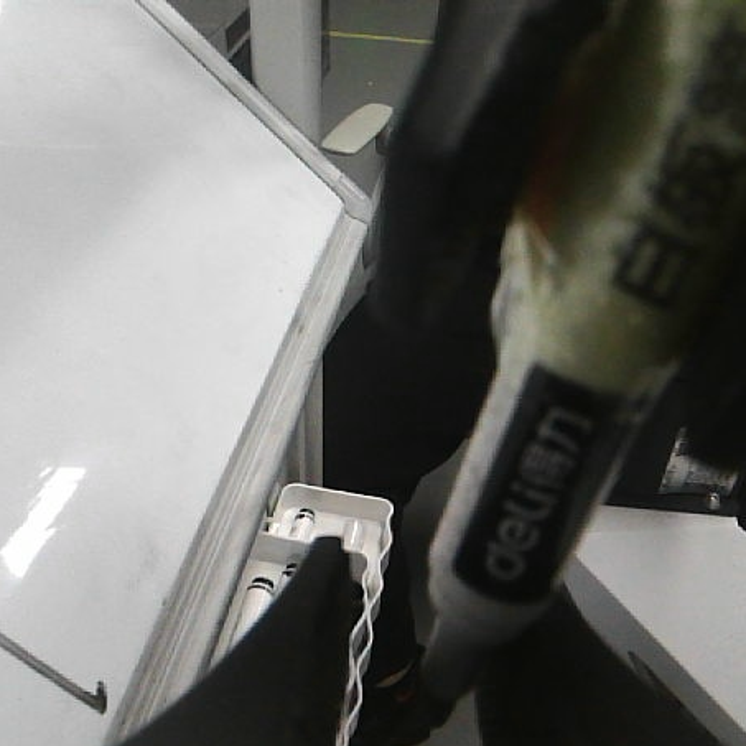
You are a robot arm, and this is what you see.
Q1. If I'm looking through this camera, how far away is the marker near (565, 463) (cm)?
A1. 7.2 cm

Q2. How should I move, left or right, to get my gripper in line with the marker near (565, 463)?
A2. right

Q3. In the camera's picture, would you move the gripper up or down to point at the marker near (565, 463)?
A3. up

